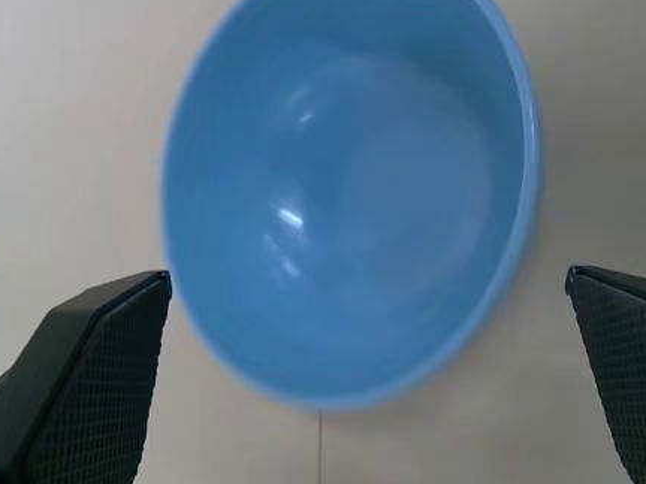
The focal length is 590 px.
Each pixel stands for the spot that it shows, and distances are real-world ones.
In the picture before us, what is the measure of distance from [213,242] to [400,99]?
0.087 metres

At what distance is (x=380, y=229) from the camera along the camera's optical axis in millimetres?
216

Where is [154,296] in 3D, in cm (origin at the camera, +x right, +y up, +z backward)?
(-2.6, -0.9, -9.3)

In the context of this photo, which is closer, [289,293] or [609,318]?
[609,318]

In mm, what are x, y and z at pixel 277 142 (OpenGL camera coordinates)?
(-18, 39, -230)

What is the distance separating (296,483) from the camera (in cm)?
25.6

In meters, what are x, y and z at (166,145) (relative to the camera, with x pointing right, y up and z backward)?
(-0.057, 0.035, -0.214)

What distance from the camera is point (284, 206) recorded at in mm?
232

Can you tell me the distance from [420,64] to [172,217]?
104mm

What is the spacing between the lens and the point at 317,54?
22.2 centimetres

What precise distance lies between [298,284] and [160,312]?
13.0 cm

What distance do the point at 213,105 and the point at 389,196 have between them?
74mm

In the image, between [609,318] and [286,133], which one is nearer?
[609,318]

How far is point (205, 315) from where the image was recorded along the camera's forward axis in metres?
0.206

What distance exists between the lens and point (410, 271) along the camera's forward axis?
0.206 m

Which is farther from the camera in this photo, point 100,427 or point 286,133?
point 286,133

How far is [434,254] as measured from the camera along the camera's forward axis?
201 millimetres

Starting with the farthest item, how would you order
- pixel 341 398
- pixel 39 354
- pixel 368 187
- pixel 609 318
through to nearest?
pixel 368 187
pixel 341 398
pixel 609 318
pixel 39 354

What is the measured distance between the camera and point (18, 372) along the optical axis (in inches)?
2.58

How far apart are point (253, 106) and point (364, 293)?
82 millimetres

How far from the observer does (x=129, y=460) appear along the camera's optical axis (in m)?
0.080

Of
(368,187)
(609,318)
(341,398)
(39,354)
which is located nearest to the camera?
(39,354)

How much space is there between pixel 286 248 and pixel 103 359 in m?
0.158
